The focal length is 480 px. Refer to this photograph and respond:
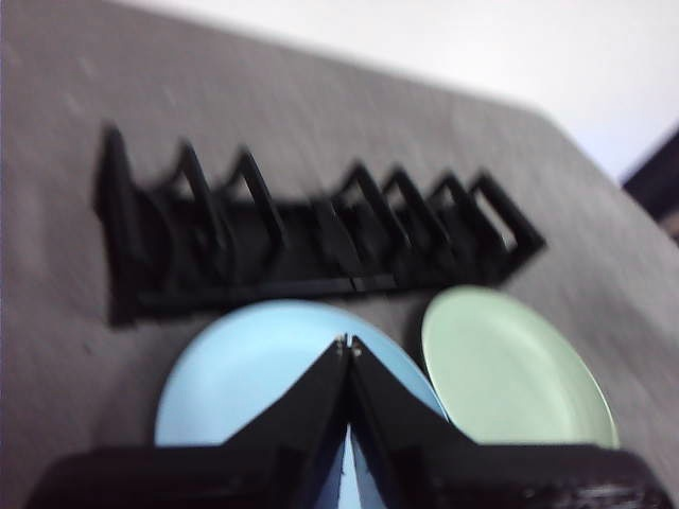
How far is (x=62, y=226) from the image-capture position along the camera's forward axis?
0.348m

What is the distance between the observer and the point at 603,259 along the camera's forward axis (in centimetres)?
71.9

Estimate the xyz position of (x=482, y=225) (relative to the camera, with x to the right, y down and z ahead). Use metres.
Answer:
(0.144, -0.032, 0.515)

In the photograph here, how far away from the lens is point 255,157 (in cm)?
50.7

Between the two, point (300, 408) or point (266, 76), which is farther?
point (266, 76)

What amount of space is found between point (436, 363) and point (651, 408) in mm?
281

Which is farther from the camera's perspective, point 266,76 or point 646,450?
point 266,76

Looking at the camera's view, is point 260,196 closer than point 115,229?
No

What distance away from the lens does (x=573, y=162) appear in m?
0.959

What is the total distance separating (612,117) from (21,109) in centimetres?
129.9

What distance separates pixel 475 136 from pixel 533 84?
1.091 feet

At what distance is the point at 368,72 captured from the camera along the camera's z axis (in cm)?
80.6

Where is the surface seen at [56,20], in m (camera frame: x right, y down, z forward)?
(-0.308, -0.249, 0.510)

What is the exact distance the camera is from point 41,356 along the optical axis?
0.933 feet

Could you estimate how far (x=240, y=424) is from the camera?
31.1cm

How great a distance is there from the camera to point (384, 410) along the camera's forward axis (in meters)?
0.089

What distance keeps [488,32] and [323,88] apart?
1.313 ft
